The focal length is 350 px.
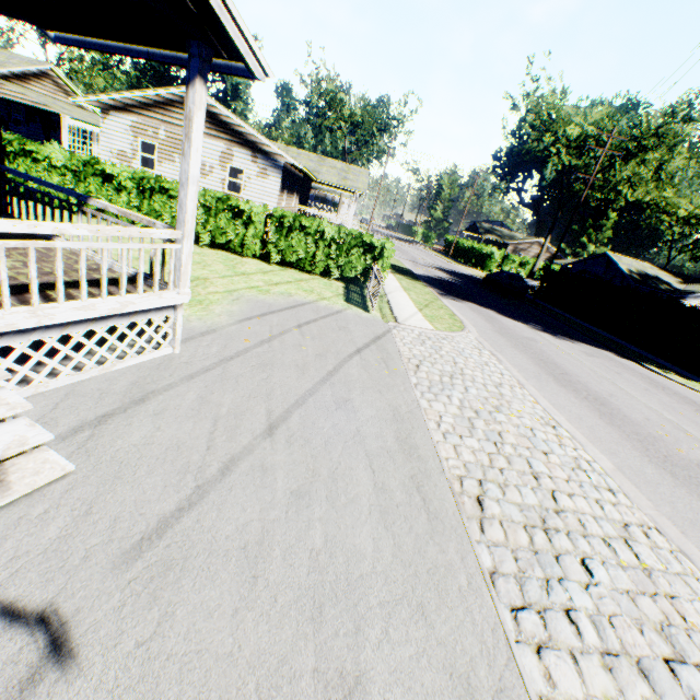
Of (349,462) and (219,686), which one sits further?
(349,462)

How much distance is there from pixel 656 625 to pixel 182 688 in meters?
4.44

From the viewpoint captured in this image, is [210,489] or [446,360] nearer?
[210,489]

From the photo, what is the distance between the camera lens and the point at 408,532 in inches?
154

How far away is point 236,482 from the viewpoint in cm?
391

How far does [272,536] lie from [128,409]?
261 cm

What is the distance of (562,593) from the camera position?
12.0 feet

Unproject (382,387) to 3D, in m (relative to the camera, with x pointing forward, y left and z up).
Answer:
(7.03, -0.65, -0.76)

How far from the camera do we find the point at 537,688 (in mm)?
2807

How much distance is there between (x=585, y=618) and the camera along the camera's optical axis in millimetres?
3438

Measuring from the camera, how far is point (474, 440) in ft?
19.7

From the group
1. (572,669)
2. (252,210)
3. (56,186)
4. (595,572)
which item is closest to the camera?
(572,669)

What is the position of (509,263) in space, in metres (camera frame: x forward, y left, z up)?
(57.84, -26.30, 14.37)

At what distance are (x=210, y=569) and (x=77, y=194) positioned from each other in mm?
6676

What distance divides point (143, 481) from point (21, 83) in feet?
111

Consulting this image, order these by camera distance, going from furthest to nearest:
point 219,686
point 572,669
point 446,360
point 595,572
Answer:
point 446,360, point 595,572, point 572,669, point 219,686

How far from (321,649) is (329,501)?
4.74ft

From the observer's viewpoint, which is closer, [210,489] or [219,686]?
[219,686]

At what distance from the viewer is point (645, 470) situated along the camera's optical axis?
666 cm

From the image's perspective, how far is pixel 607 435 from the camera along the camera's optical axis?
769cm

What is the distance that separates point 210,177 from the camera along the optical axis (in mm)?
20672

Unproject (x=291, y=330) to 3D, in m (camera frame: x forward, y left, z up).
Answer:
(8.59, 1.44, 0.47)

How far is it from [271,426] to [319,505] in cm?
148
